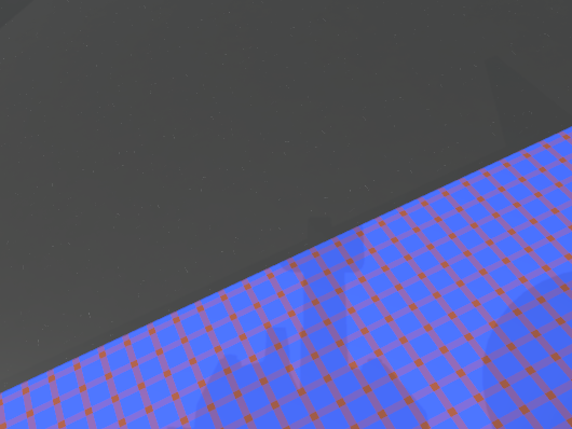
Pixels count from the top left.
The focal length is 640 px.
- closest between the surface at column 298, row 3 and the surface at column 500, row 146: the surface at column 500, row 146
- the surface at column 193, row 236 depth: 47.2 inches
- camera depth of the surface at column 231, row 99: 56.9 inches
- estimated 3D distance, the surface at column 346, row 348 to the surface at column 231, row 99: 50.1 inches
- the surface at column 345, row 330 distance from lens: 8.8 inches
- est. distance the surface at column 193, row 236 to the surface at column 345, row 330: 39.1 inches
- Euclidean the surface at column 298, row 3–the surface at column 509, row 220: 59.7 inches
